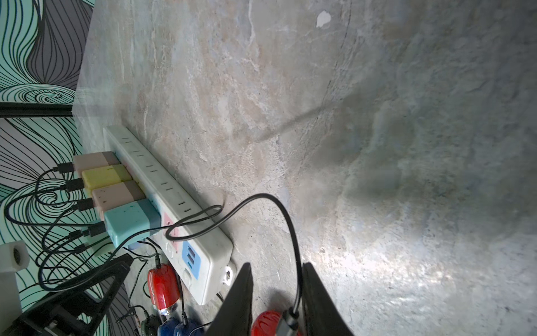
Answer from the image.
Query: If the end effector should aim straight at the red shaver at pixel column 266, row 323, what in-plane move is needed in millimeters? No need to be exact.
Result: Left 7 mm and down 98 mm.
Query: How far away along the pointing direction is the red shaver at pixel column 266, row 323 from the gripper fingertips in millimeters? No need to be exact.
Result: 26 mm.
